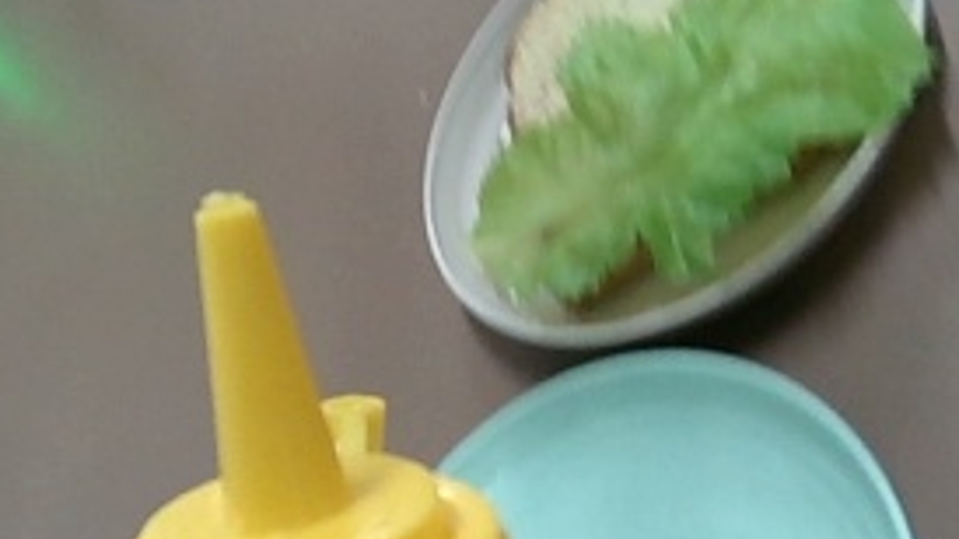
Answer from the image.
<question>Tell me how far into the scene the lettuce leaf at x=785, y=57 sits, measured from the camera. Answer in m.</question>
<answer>Approx. 0.421 m.</answer>
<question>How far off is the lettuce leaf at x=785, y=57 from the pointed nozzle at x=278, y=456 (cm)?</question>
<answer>Approx. 34.5 cm.</answer>
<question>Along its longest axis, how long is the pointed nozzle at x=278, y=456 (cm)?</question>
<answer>Approx. 2.9 cm.</answer>
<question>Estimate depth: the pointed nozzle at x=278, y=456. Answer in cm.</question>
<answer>Approx. 11.7 cm.</answer>
